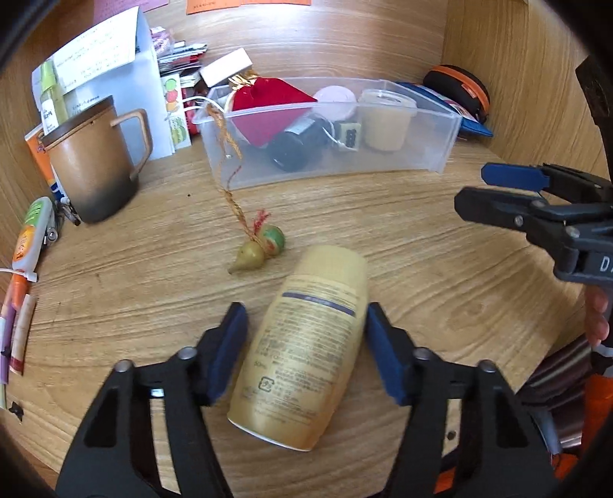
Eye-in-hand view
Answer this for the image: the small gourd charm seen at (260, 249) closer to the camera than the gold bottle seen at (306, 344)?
No.
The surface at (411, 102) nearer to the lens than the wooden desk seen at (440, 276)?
No.
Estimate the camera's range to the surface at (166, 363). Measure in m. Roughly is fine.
0.07 meters.
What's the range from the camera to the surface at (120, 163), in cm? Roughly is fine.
17 centimeters.
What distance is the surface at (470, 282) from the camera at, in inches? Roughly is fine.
6 inches.
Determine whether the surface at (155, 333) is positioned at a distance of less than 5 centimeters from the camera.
No.
